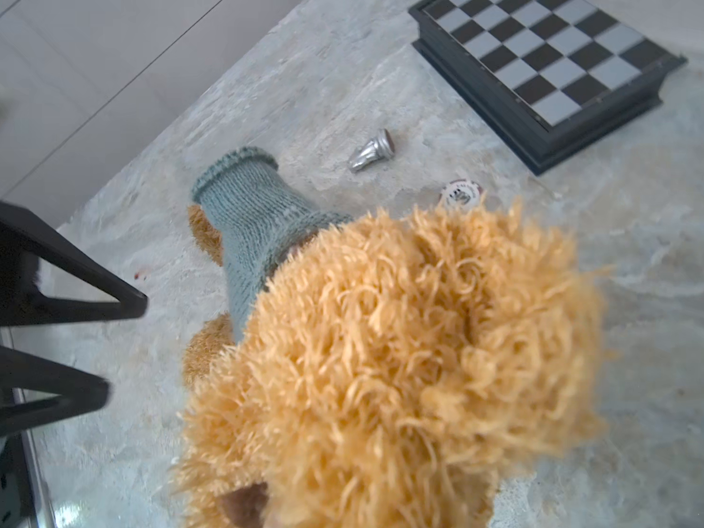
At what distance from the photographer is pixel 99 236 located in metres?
0.474

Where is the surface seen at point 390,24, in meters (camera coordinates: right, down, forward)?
(0.054, -0.307, 0.469)

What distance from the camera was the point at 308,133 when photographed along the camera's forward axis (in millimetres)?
426

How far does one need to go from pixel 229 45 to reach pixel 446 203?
509mm

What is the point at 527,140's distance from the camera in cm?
29.5

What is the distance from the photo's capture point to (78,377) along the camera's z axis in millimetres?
141

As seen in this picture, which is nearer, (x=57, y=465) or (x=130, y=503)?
(x=130, y=503)

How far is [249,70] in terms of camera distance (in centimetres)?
53.1

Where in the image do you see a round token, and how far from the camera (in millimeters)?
(460, 194), 316 millimeters

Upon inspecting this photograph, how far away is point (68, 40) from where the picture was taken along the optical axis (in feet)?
1.563

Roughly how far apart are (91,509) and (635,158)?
0.582 metres

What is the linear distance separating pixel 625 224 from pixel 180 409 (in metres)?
0.431

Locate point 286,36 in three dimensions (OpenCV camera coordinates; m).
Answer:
(-0.101, -0.331, 0.539)

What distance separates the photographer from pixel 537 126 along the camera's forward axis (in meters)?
0.278

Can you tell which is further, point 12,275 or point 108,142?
point 108,142

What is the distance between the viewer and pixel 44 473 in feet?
1.100

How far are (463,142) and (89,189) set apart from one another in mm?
605

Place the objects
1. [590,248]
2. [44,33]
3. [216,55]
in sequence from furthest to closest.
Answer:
[216,55], [44,33], [590,248]
